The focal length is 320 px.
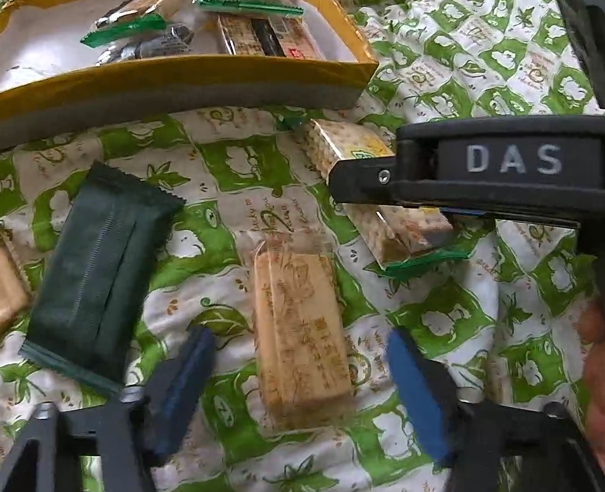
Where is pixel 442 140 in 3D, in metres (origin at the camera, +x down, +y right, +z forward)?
(-0.023, 0.031, 0.064)

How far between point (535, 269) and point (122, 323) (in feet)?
0.735

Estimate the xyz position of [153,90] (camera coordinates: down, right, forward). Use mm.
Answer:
(-79, -76, 137)

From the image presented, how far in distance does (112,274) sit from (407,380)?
0.380ft

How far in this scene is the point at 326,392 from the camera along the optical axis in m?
0.118

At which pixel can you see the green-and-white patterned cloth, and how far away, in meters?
(211, 178), 0.149 meters

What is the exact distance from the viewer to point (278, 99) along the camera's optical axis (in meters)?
0.175

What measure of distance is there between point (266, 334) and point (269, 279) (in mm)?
23

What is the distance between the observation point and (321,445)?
0.109m

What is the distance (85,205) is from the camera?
11.8 centimetres

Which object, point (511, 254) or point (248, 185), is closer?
point (248, 185)

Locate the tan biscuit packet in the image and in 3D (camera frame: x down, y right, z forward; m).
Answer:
[300, 340], at (0.038, -0.001, 0.124)

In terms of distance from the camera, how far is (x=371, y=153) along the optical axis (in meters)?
0.154

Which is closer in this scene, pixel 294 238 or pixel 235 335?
pixel 235 335

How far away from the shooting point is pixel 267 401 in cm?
11.1

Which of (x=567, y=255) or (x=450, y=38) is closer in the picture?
(x=567, y=255)

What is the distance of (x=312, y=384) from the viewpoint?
0.118 metres

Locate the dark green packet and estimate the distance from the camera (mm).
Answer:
[96, 282], 108 mm

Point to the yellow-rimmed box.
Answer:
[148,81]

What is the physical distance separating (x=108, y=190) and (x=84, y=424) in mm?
101

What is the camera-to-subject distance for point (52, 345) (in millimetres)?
96
